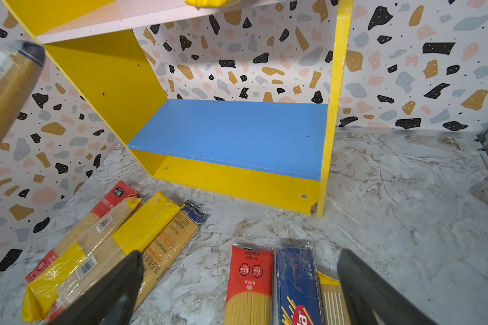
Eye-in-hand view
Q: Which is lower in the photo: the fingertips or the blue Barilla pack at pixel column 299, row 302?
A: The blue Barilla pack at pixel column 299, row 302
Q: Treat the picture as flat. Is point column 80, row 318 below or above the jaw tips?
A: Below
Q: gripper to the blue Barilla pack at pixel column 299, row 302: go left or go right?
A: right
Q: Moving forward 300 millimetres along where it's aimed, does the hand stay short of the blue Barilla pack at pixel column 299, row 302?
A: Nope
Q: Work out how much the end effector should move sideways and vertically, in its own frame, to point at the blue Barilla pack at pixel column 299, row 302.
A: Right: 96 millimetres and down: 265 millimetres
